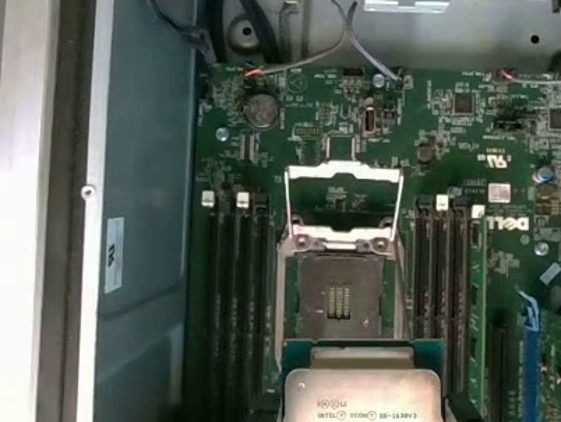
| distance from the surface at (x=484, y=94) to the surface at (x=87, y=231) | 243mm. |
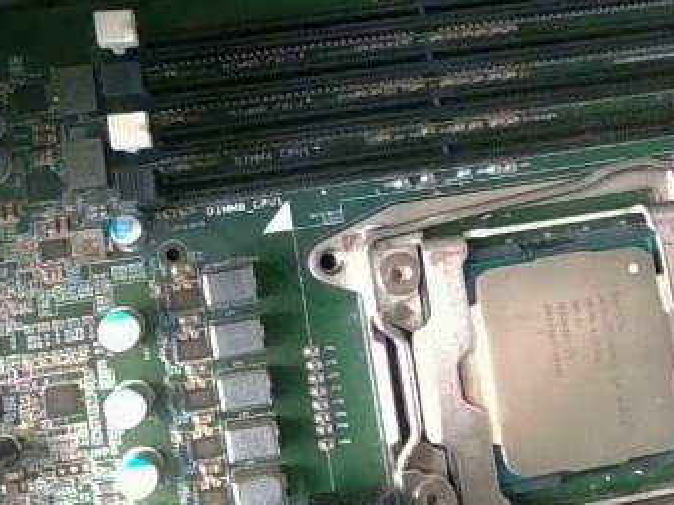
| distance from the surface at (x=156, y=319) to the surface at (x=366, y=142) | 58mm. |
